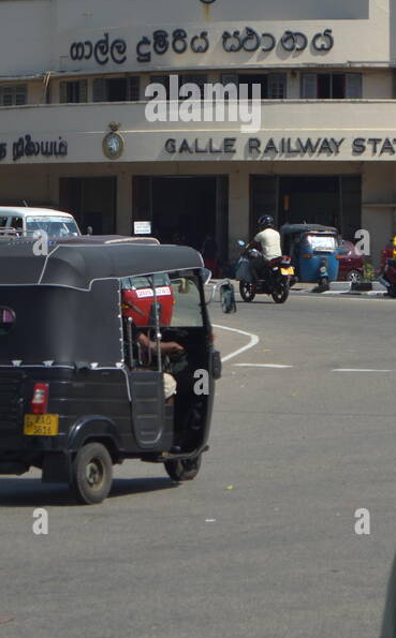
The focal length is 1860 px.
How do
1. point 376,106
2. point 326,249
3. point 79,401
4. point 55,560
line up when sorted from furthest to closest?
1. point 376,106
2. point 326,249
3. point 79,401
4. point 55,560

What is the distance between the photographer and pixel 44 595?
9640mm

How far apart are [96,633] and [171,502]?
482 cm

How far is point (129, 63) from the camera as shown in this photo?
6314cm

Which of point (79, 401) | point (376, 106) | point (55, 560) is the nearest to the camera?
point (55, 560)

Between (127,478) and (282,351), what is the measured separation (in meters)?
12.4

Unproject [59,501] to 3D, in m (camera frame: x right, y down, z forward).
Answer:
(-1.00, 1.32, 13.70)

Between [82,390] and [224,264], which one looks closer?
[82,390]

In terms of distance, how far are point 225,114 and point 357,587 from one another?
5054 cm

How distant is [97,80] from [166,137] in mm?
5680

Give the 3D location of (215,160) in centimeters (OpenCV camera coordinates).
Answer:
(56, -513, 6022)

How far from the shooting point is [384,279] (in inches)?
1634

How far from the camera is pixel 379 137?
190 ft

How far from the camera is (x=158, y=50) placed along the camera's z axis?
62.5 m

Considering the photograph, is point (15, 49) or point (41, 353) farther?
point (15, 49)

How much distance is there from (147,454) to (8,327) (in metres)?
1.44

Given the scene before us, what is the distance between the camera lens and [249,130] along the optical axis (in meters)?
59.0

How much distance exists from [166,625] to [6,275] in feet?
17.5

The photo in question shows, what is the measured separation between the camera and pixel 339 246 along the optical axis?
4904cm

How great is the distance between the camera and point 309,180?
200ft

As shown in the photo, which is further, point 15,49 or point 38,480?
point 15,49

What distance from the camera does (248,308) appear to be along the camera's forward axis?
38784 mm

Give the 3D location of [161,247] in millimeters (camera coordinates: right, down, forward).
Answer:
(-288, -566, 14719)
